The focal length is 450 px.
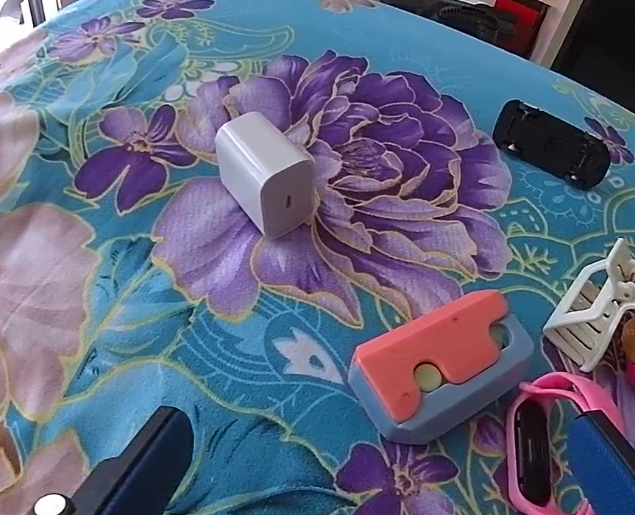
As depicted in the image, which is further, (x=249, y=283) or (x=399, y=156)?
(x=399, y=156)

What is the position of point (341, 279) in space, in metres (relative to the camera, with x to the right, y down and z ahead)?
(0.010, 0.010, 0.195)

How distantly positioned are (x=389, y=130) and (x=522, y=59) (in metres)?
0.18

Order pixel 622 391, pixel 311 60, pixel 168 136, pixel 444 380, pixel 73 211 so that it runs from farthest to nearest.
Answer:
1. pixel 311 60
2. pixel 168 136
3. pixel 73 211
4. pixel 622 391
5. pixel 444 380

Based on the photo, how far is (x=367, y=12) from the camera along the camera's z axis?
0.35m

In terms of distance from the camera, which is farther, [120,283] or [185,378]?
[120,283]

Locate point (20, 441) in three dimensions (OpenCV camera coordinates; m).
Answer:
(-0.118, 0.068, 0.137)

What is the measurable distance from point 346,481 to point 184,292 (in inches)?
3.90

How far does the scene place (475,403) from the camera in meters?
0.15

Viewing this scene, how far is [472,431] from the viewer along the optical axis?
15.7cm

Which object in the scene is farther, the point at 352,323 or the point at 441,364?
the point at 352,323

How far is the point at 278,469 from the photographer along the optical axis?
14.3cm

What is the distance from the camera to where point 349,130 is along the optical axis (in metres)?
0.25

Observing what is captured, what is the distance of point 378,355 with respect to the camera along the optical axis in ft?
0.50

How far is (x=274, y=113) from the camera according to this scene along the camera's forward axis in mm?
254

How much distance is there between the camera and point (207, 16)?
0.32 metres

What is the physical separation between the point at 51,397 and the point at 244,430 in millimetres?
79

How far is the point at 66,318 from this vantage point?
169 millimetres

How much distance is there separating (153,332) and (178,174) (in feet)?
0.28

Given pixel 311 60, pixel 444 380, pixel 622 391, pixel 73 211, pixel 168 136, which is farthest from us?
pixel 311 60

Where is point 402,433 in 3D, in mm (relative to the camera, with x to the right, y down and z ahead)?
(28, 60, 142)

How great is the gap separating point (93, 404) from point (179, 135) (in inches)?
5.84

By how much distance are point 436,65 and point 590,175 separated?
0.14 meters
